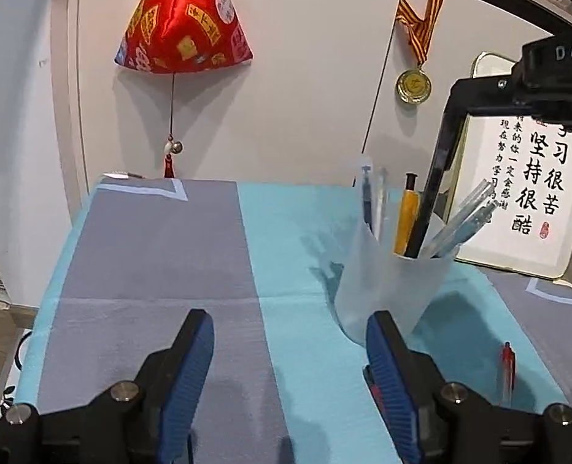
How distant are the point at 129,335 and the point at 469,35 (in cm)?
70.0

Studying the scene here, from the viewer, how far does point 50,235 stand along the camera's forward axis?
2.064 ft

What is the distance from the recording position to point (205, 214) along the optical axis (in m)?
0.393

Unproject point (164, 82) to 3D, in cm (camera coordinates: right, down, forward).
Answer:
(-19.9, -24.3, 55.8)

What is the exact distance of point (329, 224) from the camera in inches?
16.36

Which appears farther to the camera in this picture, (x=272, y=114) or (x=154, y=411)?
(x=272, y=114)

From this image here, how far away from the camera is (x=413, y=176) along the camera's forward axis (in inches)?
10.85

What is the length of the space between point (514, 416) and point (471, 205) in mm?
192

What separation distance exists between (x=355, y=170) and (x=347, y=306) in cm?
47.3

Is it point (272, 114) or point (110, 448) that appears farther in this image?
point (272, 114)

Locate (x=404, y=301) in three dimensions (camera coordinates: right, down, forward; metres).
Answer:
(0.084, 0.050, 0.256)

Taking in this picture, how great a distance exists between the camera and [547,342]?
30.4cm

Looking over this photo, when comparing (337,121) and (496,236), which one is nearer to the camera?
(496,236)

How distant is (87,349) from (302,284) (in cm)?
18.9

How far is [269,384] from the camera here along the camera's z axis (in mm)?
245

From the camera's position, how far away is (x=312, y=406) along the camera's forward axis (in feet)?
0.776

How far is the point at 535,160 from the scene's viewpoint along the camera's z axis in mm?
362

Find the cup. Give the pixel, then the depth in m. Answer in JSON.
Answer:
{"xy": [385, 284], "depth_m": 0.248}
